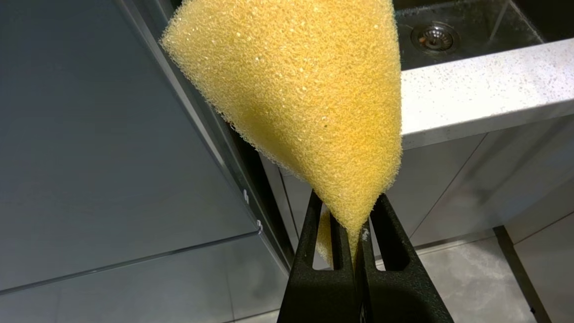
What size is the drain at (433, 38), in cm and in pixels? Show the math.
True size ≈ 11.4 cm
Opposite edges: (411, 38), (459, 38)
Size in pixels = 459 - 411 = 48 px
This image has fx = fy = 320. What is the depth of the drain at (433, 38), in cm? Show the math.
Depth = focal length × true size / size in pixels = 320 × 11.4 / 48 = 76.0 cm
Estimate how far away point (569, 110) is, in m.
0.435
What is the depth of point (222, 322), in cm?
101.1
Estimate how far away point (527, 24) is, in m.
0.756
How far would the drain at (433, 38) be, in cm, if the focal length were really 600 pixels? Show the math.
Depth = focal length × true size / size in pixels = 600 × 11.4 / 48 = 142.5 cm
